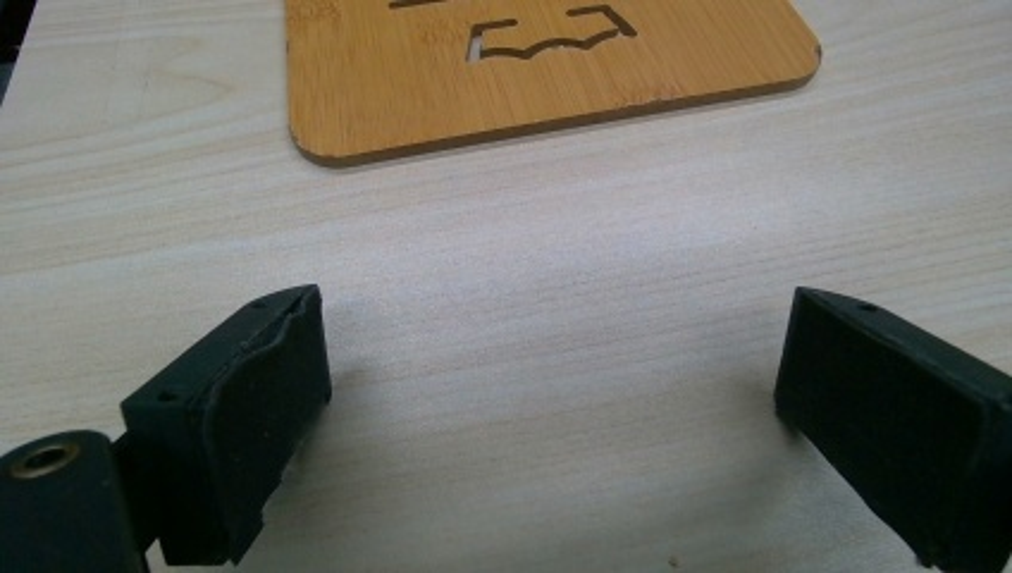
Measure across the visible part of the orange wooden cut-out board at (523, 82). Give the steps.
Actual size ≈ 13.8 cm
Endpoints: (289, 82), (805, 82)
Apparent size = 805 - 289 = 516 px
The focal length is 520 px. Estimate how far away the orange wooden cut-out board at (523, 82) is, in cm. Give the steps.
Distance from the camera = focal length · actual size / apparent size = 520 · 13.8 / 516 = 13.9 cm
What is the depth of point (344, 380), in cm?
10.5
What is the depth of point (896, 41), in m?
0.148
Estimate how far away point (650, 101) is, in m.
0.134
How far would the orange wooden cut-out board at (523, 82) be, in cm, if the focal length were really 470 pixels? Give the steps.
Distance from the camera = focal length · actual size / apparent size = 470 · 13.8 / 516 = 12.6 cm
